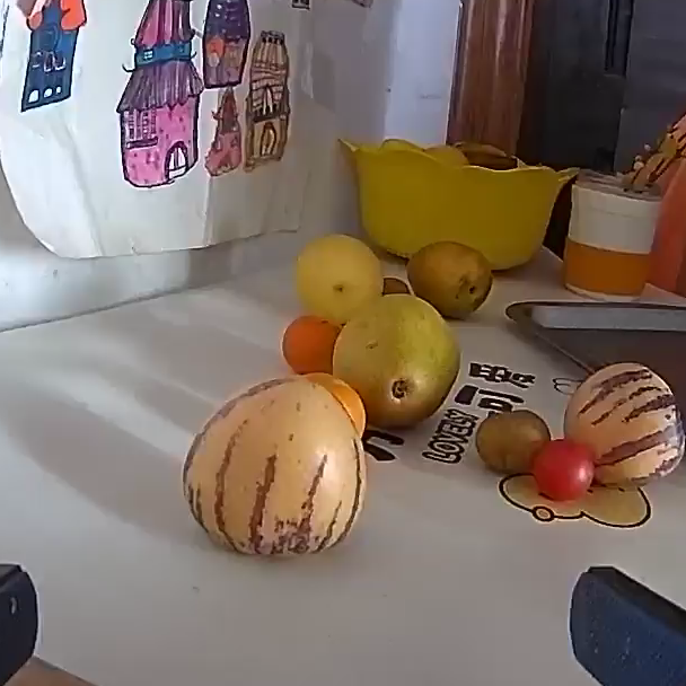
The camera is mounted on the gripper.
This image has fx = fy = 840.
If a printed copy of the photo were rotated by 180 degrees once, where would the yellow bowl at pixel [450, 199] be, left or right? left
If someone blew on the white-and-orange cup from the side facing away from the middle of the photo, which way would it drift in the image, left or right? left
In the camera's image, would moving the white-and-orange cup straight to the right head it toward the green mango? no
If an outpainting tool extended the scene outward past the brown pear, away from the striped melon, which border would grow, left or right? right
Were the brown pear exchanged with an item placed at the very middle of the picture, in which direction, right or left, would the item be carried? right
Which would a tape measure from the camera show a bigger reading for, the small red tomato at pixel [563, 469] or the white-and-orange cup? the white-and-orange cup
